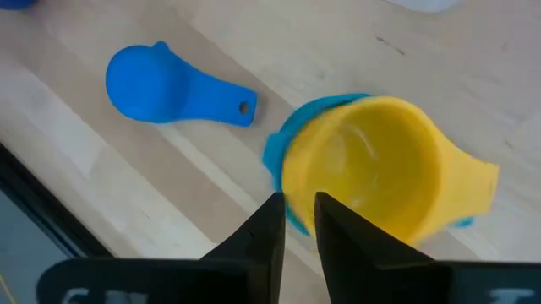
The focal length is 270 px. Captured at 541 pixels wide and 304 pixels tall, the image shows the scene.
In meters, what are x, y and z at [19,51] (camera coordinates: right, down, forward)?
(-0.271, -0.111, 0.290)

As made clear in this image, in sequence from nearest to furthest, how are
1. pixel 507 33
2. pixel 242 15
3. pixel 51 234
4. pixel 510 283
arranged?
1. pixel 510 283
2. pixel 507 33
3. pixel 242 15
4. pixel 51 234

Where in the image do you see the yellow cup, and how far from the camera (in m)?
[372,165], 0.151 m

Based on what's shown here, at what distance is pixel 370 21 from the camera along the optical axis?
188 millimetres

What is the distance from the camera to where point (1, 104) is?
1.012 ft

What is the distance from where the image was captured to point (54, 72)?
280 millimetres

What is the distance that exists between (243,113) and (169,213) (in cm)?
12.2

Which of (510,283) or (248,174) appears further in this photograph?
(248,174)

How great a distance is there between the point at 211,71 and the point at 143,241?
0.591 ft

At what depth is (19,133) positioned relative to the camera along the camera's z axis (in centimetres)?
30.6

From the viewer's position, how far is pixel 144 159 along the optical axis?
0.259 meters

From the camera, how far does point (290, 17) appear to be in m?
0.204

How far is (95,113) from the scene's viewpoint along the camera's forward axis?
27.0 centimetres

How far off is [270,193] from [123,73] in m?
0.151

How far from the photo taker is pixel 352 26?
192 mm

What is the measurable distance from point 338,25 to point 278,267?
0.585 feet

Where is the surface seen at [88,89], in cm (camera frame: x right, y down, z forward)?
(-18.4, -6.6, 26.9)

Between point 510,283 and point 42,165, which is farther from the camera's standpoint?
point 42,165
